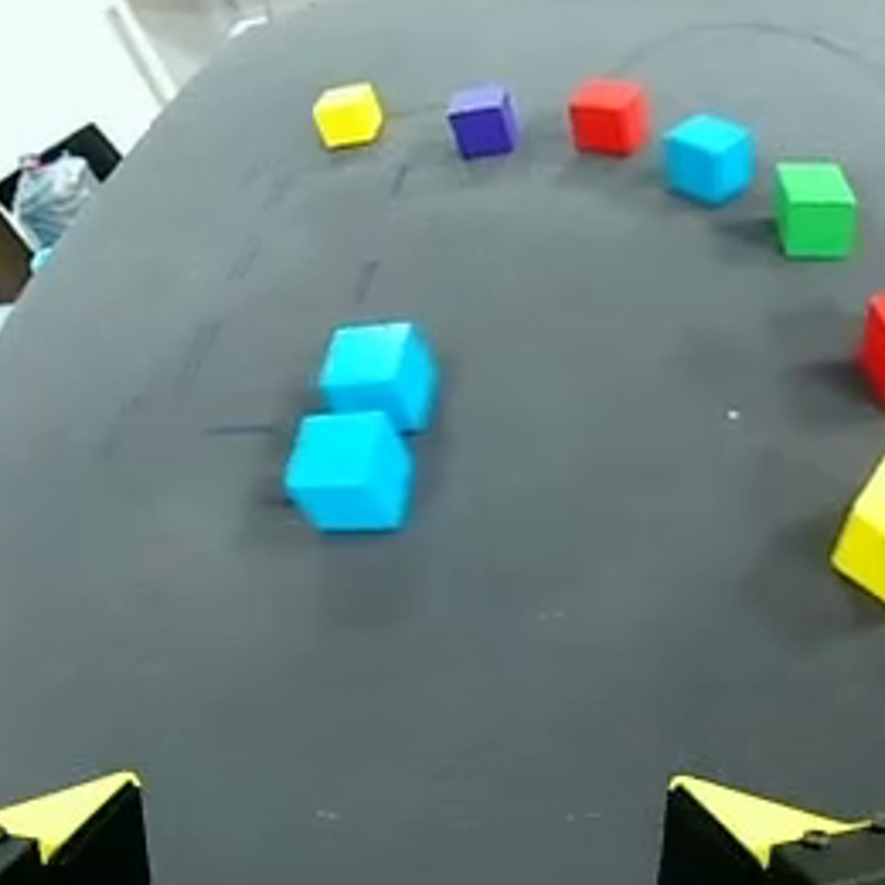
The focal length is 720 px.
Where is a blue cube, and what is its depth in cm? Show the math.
Position in the image: (348, 474)
Edges: (287, 473), (410, 473)
Apparent size = 410 − 287 = 123 px
True size ≈ 4.1 cm
Distance from the camera = focal length × true size ÷ apparent size = 720 × 4.1 ÷ 123 = 24.0 cm
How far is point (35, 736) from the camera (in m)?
0.250
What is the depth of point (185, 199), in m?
0.449
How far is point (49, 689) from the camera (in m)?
0.260
